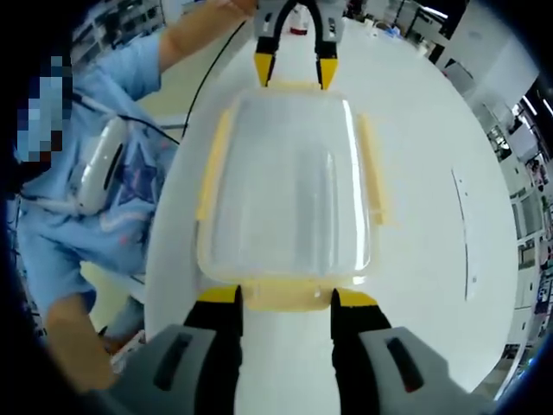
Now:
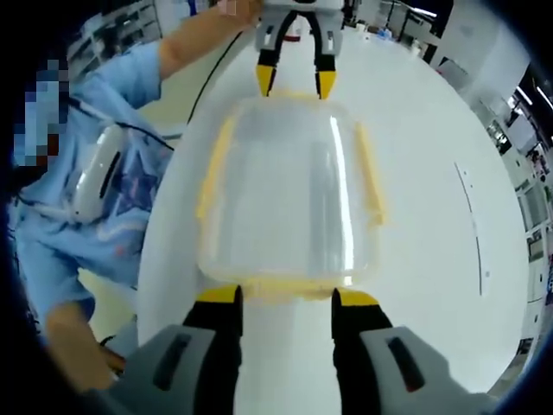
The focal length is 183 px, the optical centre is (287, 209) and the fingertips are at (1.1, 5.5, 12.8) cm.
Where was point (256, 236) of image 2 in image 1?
[257, 233]
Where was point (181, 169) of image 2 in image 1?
[183, 165]
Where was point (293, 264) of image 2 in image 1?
[292, 265]
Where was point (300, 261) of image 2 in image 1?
[299, 258]
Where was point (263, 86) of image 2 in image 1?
[262, 75]
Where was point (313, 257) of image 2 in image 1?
[311, 257]
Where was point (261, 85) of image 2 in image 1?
[259, 74]
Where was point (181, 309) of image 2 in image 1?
[182, 309]
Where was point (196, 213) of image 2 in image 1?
[197, 215]
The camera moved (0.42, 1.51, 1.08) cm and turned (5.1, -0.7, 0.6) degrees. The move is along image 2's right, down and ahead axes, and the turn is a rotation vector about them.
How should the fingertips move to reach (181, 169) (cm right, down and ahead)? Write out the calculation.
Same point in image 1: (183, 165)
Lens distortion: large, but it has little effect on this depth
Without the rotation = (183, 165) rotated by (-5.1, 0.7, -0.6) degrees = (187, 183)
Disparity in y = 183 − 169 = 14 px
Pixels from centre = 183 − 209 = -26 px
Depth = (focal length × move down − pixels from centre × move ahead) / disparity = (183 × 1.51 − (-26) × 1.08) / 14 = (276.33 − (-28.08)) / 14 = 304.41 / 14 = 21.7 cm
Right of the camera ≈ -14.7 cm
Down from the camera ≈ -5.5 cm
Offset = (right, down, depth) − fingertips = (-14.7, -5.5, 21.7) − (1.1, 5.5, 12.8) = (-15.8, -11.0, 8.9) cm
Between the fingers? no
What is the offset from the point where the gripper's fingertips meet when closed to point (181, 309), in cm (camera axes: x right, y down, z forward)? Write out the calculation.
Same point in image 1: (182, 309)
Lens distortion: too large to triangulate
Depth by eye ≈ 15.5 cm
Right of the camera ≈ -11.9 cm
Down from the camera ≈ 11.3 cm
Offset = (right, down, depth) − fingertips = (-11.9, 11.3, 15.5) − (1.1, 5.5, 12.8) = (-13.0, 5.8, 2.7) cm
Between the fingers? no
